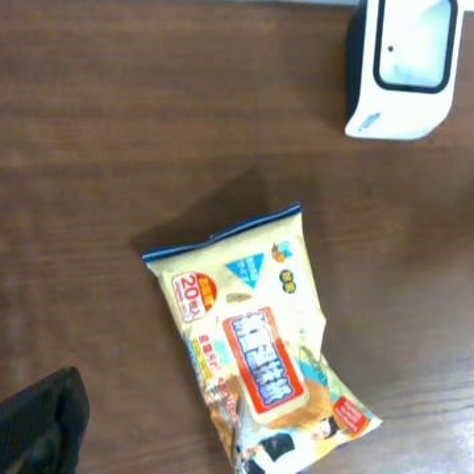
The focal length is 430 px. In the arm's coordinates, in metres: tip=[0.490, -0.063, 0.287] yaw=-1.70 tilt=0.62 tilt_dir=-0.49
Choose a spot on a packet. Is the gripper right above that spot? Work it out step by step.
Packet: pixel (236, 278)
Spot straight below the gripper: (220, 314)
Error right in the picture ≈ 0.011 m
Error up in the picture ≈ 0.030 m
Picture right, in the arm's axes = (cos(yaw), sin(yaw)) = (cos(-1.70), sin(-1.70)) = (-0.129, -0.992)
Picture up, in the arm's axes = (-sin(yaw), cos(yaw)) = (0.992, -0.129)
Move = error right · picture right + error up · picture up = 0.011 · (-0.129, -0.992) + 0.030 · (0.992, -0.129) = (0.028, -0.015) m
Target = tip + move = (0.490, -0.063) + (0.028, -0.015) = (0.518, -0.078) m
Length of the move = √(0.028² + (-0.015)²) = 0.032 m
Lined up (within 0.02 m)? 0.032 ≥ 0.02, so no
